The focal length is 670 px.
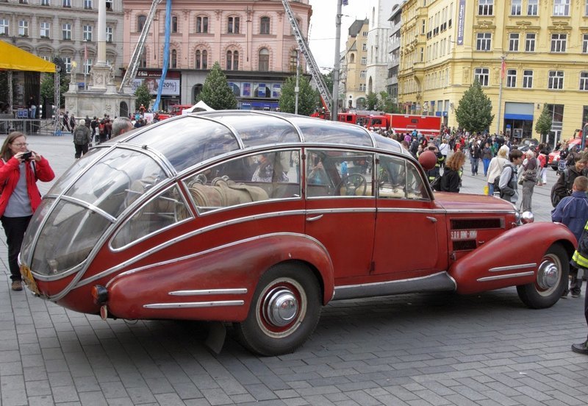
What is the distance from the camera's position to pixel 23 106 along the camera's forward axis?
45656mm

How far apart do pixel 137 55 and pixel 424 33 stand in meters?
33.3

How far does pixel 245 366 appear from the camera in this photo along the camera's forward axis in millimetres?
5555

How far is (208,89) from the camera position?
66.6 metres

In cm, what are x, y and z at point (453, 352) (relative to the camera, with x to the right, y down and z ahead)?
(146, 137, 613)

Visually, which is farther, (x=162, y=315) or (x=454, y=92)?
(x=454, y=92)

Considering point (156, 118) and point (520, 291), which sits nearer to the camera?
point (520, 291)

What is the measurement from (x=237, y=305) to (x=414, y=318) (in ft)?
8.45

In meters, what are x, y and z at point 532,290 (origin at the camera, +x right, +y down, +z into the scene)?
(2.76, 1.01, 7.75)

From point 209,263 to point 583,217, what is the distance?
227 inches

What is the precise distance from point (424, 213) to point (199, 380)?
3.04 metres

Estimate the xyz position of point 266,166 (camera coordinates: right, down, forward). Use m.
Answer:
(-0.25, -0.33, 6.00)

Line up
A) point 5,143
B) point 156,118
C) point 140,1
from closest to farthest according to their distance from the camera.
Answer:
point 5,143
point 156,118
point 140,1

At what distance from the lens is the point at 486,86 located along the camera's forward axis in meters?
63.0

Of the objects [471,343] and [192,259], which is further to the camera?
[471,343]

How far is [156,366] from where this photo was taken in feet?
17.9

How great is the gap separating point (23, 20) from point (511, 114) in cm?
5551

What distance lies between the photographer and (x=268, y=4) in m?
74.1

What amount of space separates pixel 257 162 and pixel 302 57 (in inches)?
2815

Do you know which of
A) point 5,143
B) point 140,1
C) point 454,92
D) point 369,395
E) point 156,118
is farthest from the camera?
point 140,1

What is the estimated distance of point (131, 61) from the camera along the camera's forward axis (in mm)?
68875

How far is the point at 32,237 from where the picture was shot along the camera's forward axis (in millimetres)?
5805

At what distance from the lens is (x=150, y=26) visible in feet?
244
